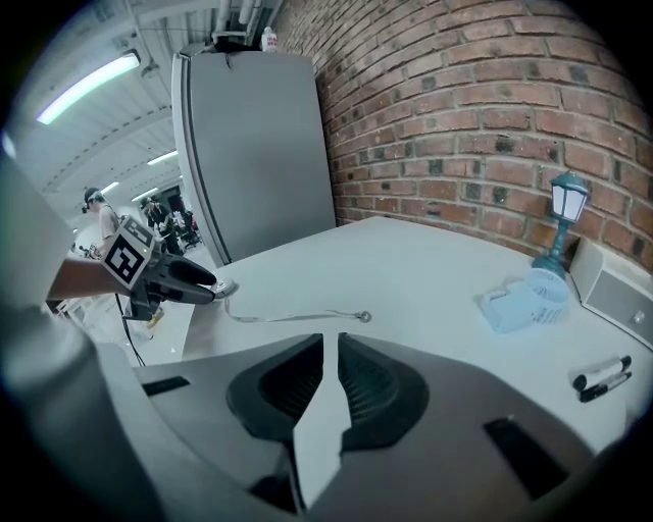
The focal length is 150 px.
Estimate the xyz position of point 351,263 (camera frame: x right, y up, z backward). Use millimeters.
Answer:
(41, -8, -286)

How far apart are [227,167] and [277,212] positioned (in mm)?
241

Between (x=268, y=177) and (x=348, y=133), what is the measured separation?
36.8 centimetres

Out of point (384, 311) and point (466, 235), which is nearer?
point (384, 311)

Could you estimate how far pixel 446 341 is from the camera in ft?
0.396

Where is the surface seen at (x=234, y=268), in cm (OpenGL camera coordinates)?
(-23.9, -2.3, -34.9)

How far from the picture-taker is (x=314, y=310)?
194mm

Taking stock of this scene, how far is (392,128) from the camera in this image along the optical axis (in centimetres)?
37.3

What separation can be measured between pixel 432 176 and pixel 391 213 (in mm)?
193

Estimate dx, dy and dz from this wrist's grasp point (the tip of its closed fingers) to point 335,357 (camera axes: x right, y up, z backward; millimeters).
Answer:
(13, -44, -31)

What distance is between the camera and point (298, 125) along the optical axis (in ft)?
1.580

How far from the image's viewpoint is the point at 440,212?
1.211 feet

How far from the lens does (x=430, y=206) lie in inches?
15.33

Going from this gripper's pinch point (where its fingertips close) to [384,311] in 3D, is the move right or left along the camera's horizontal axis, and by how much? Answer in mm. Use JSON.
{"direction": "right", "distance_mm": 73}

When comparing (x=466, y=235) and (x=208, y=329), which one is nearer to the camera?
(x=208, y=329)

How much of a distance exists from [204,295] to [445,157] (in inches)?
23.85

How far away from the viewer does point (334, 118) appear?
539 mm

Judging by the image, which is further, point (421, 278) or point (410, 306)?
point (421, 278)

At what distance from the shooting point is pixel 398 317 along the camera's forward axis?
161 mm

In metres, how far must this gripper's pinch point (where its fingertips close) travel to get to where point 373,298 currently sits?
0.112

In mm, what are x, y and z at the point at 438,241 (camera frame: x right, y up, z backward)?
(252, 43, -313)

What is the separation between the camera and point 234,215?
0.484 meters

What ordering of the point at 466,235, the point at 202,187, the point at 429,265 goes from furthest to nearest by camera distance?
1. the point at 202,187
2. the point at 466,235
3. the point at 429,265

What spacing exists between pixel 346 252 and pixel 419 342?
0.755 feet

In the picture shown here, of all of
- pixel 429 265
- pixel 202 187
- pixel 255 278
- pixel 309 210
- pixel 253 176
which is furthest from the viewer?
pixel 309 210

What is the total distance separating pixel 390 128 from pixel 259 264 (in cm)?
55.3

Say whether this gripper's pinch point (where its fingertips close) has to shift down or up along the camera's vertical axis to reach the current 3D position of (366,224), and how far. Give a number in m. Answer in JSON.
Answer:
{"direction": "up", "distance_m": 0.167}
